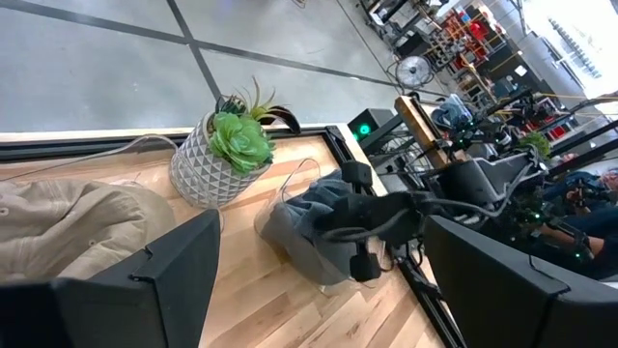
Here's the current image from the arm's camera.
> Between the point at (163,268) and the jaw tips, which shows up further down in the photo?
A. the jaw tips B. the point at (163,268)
B.
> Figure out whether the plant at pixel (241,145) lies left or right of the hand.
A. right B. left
B.
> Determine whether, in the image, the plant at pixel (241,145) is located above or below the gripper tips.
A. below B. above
B.
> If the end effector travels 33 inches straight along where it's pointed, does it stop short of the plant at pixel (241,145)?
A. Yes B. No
B.
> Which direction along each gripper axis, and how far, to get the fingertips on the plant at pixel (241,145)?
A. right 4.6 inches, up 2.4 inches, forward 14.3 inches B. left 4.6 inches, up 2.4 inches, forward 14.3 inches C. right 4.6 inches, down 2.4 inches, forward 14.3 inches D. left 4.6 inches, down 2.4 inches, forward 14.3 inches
D.
